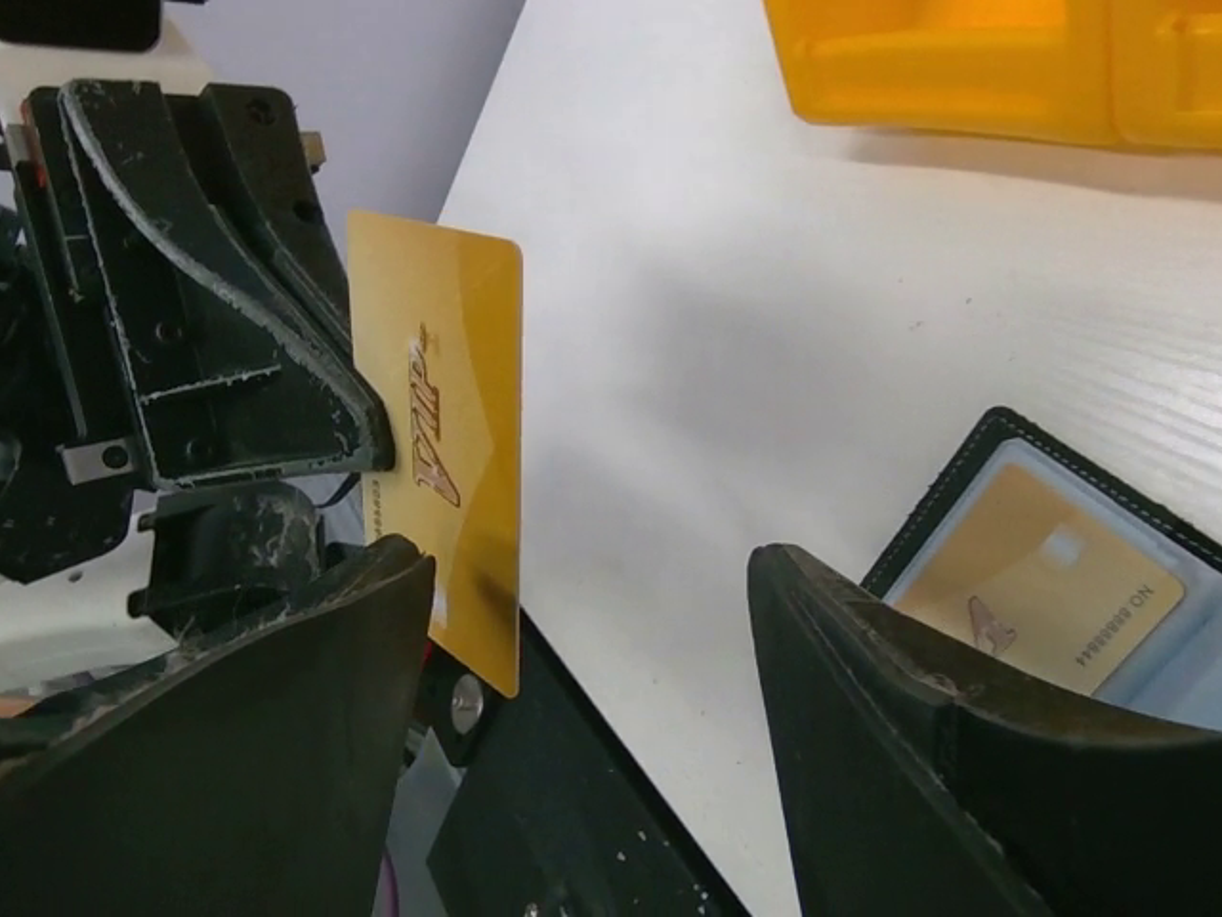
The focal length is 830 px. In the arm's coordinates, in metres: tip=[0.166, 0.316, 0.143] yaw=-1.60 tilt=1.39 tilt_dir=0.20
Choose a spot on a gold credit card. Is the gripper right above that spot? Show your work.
Gold credit card: at (1037, 587)
Spot straight below the gripper: (587, 556)
Error right in the image ~ 0.020 m
Error up in the image ~ 0.011 m (as if seen from straight overhead; perspective puts the point's pixel below the landing spot)
Image right, in the arm's axes = (cos(yaw), sin(yaw)) = (cos(-1.60), sin(-1.60)) = (-0.029, -1.000)
Image up, in the arm's axes = (-sin(yaw), cos(yaw)) = (1.000, -0.029)
Move = error right * image right + error up * image up = 0.020 * (-0.029, -1.000) + 0.011 * (1.000, -0.029) = (0.010, -0.020) m
Target = tip + move = (0.166, 0.316) + (0.010, -0.020) = (0.176, 0.296) m
Length of the move = sqrt(0.010**2 + (-0.020)**2) = 0.022 m
Lined up (within 0.02 m)? 0.022 >= 0.02, so no
